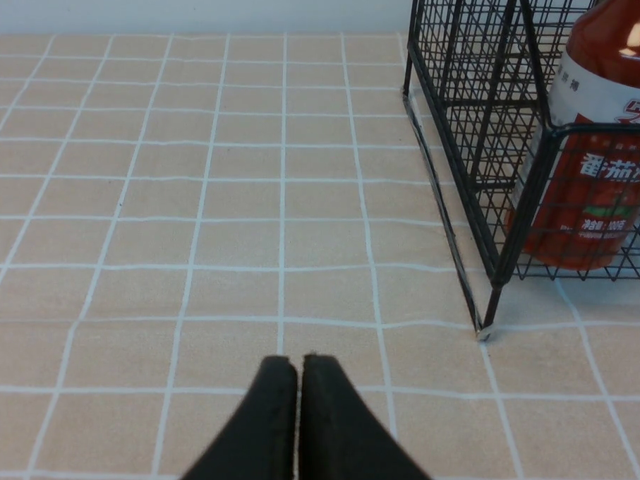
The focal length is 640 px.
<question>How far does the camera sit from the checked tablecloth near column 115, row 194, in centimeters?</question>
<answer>About 37.6 centimeters</answer>
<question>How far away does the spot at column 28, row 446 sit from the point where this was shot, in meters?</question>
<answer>About 0.251 meters</answer>
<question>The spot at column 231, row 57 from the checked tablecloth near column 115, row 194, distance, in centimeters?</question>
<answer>About 19.2 centimeters</answer>
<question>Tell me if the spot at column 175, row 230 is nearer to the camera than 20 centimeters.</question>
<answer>No</answer>
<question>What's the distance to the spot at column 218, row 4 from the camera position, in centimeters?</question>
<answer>About 54.4 centimeters</answer>
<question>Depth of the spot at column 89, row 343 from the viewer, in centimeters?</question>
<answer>About 29.1 centimeters</answer>
